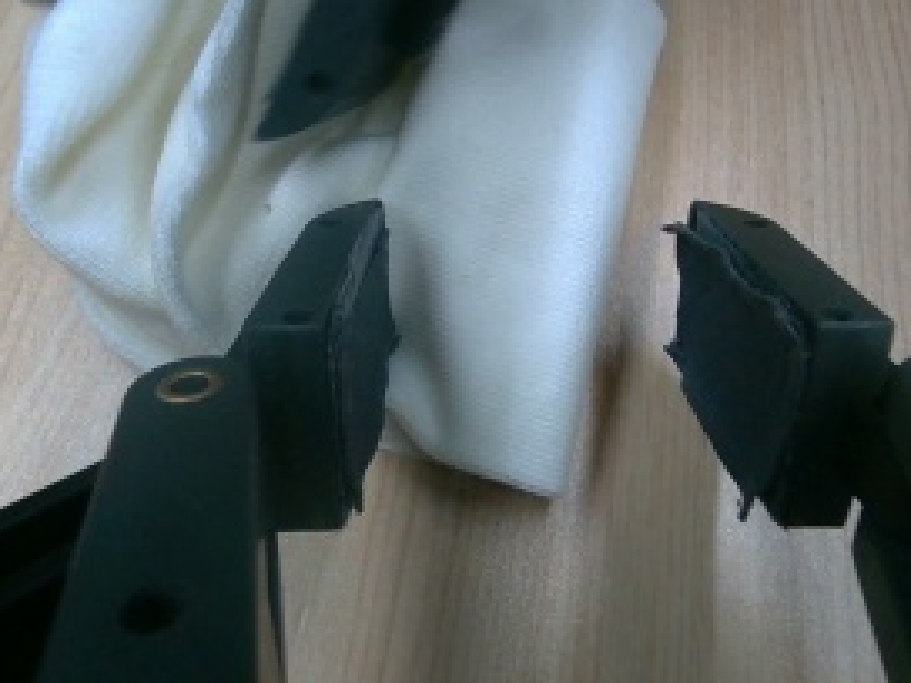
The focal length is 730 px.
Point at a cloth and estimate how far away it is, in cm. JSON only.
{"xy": [165, 205], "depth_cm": 8.1}
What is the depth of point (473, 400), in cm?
8.7
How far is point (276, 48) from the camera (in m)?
0.090
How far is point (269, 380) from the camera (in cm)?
6.6
